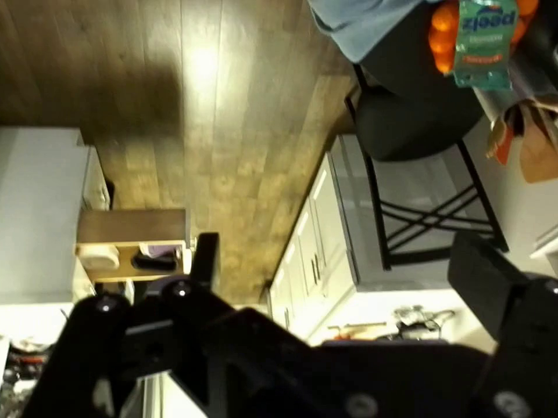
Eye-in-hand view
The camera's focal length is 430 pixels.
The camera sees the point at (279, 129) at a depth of 2.53 m.
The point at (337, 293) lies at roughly 2.32 m from the camera.
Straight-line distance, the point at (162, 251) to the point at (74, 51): 1.08 m.
